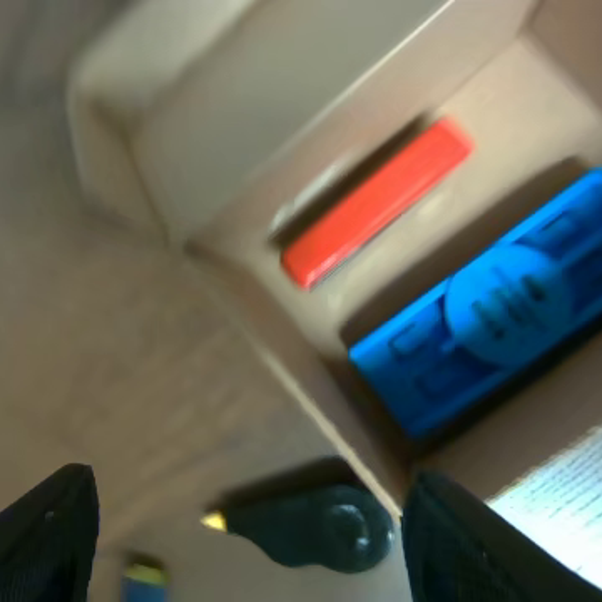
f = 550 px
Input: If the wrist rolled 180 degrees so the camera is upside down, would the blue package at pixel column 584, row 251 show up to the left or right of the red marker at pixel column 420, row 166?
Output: Left
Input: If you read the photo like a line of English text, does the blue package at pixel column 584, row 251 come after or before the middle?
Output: After
